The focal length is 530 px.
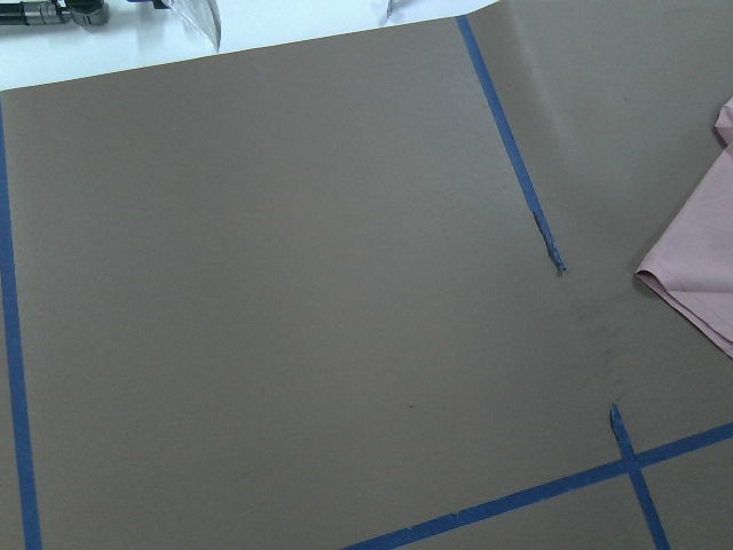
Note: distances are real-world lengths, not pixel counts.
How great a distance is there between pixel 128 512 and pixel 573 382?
325mm

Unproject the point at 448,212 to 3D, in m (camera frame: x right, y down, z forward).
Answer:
(0.066, -0.053, 0.431)

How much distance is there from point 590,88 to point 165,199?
380 mm

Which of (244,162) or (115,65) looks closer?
(244,162)

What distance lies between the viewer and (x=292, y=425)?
374mm

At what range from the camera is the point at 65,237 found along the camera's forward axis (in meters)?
0.398

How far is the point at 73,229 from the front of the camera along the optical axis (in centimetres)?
40.0

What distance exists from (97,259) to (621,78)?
47.2cm

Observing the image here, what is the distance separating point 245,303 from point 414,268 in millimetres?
131

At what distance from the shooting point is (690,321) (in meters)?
0.422

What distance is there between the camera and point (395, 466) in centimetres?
37.2

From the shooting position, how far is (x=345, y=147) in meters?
0.440

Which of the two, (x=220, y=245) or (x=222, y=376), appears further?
(x=220, y=245)

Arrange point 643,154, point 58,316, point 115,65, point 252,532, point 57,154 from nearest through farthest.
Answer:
point 252,532 → point 58,316 → point 57,154 → point 643,154 → point 115,65

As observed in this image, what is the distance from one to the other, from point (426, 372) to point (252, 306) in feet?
0.452

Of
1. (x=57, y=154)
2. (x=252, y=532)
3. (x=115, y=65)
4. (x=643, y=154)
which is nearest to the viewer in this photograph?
(x=252, y=532)

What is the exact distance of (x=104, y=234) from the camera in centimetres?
40.1

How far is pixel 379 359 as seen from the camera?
0.393 metres

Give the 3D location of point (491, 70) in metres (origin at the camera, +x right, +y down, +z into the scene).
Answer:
(0.111, -0.185, 0.475)

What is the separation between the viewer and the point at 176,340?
384 mm

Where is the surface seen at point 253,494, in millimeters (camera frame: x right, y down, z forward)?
(-77, 146, 360)

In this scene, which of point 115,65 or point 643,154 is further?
point 115,65

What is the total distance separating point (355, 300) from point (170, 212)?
0.520 ft
